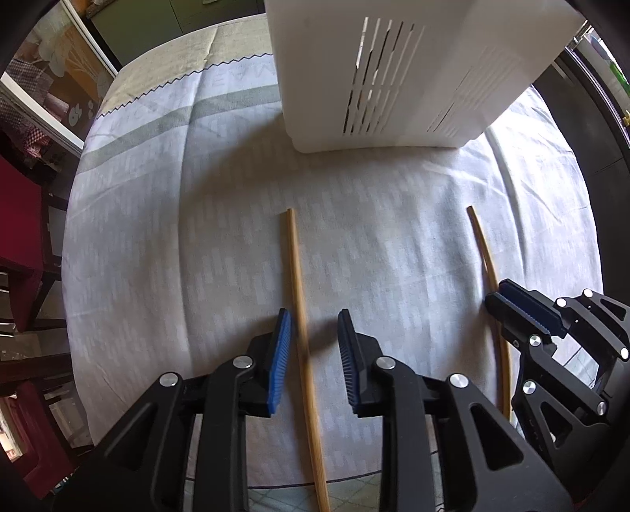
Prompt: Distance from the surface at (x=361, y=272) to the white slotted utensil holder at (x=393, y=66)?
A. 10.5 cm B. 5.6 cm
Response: A

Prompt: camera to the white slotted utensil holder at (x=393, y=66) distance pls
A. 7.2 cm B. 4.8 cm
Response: A

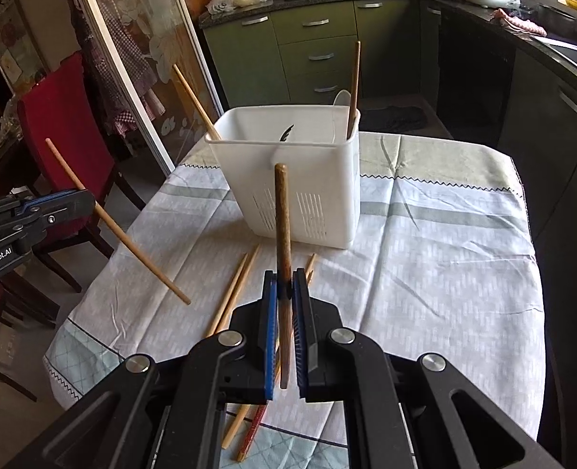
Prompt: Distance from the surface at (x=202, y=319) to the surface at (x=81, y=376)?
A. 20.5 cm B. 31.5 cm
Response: A

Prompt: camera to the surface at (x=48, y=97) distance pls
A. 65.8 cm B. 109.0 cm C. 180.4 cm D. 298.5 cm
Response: A

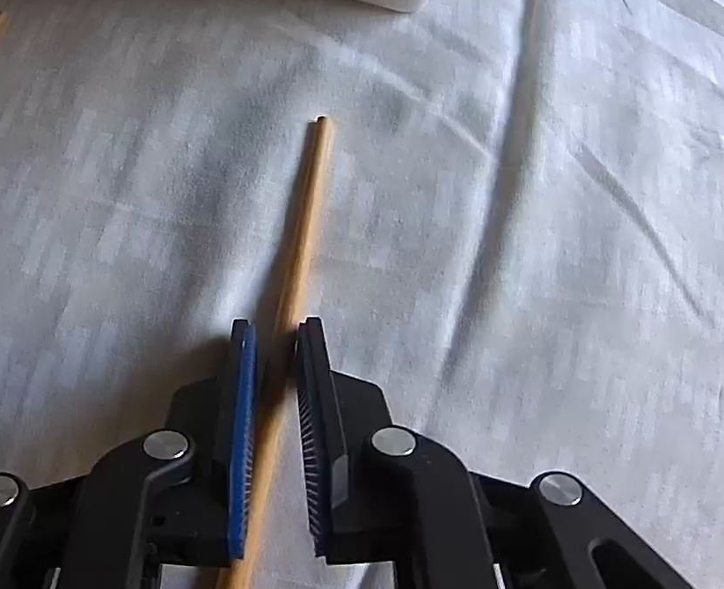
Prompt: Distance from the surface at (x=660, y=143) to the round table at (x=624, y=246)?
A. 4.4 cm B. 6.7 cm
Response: A

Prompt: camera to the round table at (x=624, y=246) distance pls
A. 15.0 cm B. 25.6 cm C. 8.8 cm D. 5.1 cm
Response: A

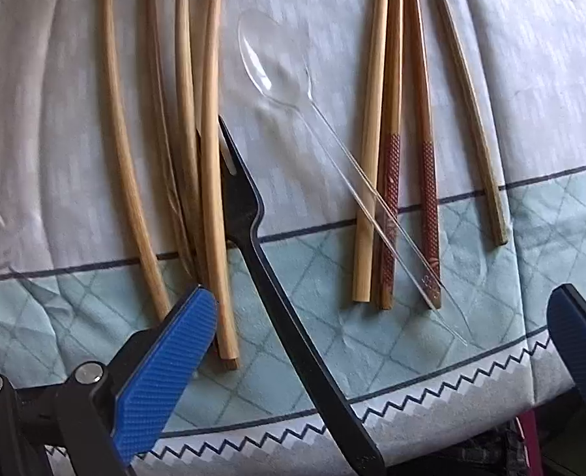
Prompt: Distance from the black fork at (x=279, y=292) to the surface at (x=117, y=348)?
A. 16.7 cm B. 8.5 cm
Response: B

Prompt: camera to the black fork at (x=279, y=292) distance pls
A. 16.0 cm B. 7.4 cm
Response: A

